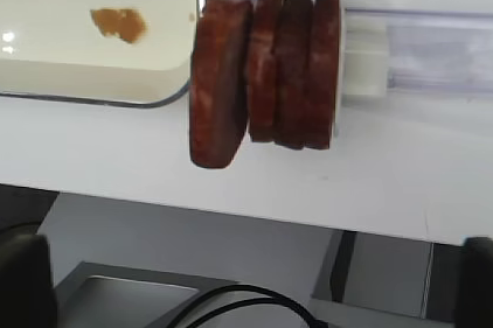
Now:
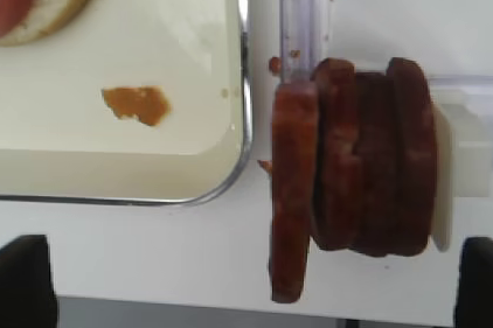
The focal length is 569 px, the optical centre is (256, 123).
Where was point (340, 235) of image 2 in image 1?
[258, 122]
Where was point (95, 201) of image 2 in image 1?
[79, 100]
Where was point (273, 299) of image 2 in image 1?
[193, 160]
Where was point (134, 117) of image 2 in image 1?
[116, 35]
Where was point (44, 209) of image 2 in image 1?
[44, 113]
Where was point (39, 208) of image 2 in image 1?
[39, 112]
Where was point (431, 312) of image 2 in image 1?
[362, 220]
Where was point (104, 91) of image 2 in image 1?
[92, 11]
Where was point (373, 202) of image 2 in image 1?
[285, 96]
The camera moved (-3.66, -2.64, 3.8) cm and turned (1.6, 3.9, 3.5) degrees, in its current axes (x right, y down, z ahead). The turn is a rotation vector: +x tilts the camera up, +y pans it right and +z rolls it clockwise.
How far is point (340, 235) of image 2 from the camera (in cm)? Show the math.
In image 1: (258, 122)
Lens distortion: small
Without the rotation = (258, 122) rotated by (-1.6, -3.9, -3.5) degrees = (220, 139)
Shift in x = 220 - 340 = -120 px
Pixels from centre = 220 - 256 = -36 px
Depth = (focal length * move right - pixels from centre * move ahead) / shift = (569 * (-3.66) - (-36) * 3.8) / (-120) = (-2082.54 - (-136.8)) / (-120) = -1945.74 / (-120) = 16.2 cm
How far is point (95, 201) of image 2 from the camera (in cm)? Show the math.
In image 1: (79, 100)
Lens distortion: small
Without the rotation = (79, 100) rotated by (-1.6, -3.9, -3.5) degrees = (35, 128)
Shift in y = 128 - 201 = -73 px
Pixels from centre = 128 - 123 = 5 px
Depth = (focal length * move down - pixels from centre * move ahead) / shift = (569 * (-2.64) - 5 * 3.8) / (-73) = (-1502.16 - 19) / (-73) = -1521.16 / (-73) = 20.8 cm
